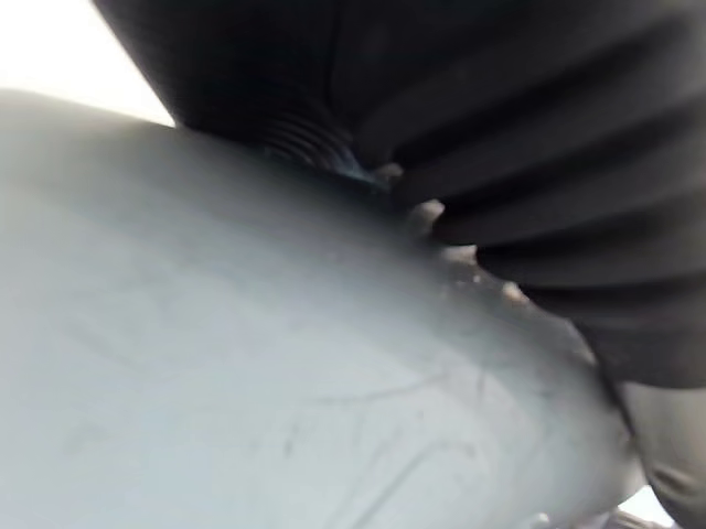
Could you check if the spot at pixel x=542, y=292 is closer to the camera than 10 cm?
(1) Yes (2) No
1
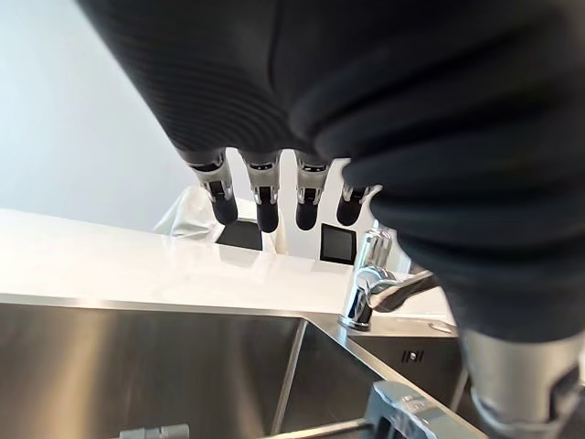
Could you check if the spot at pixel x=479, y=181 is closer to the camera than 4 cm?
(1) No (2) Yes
1
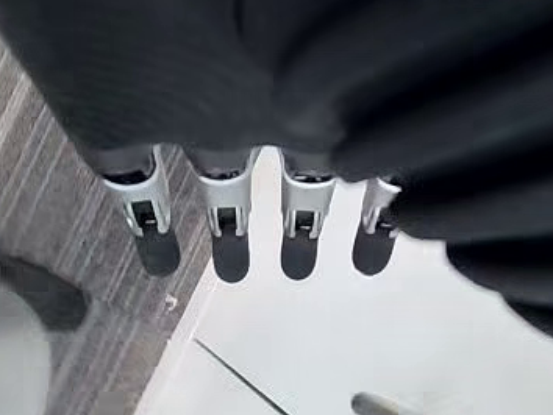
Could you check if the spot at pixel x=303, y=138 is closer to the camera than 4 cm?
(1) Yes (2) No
2
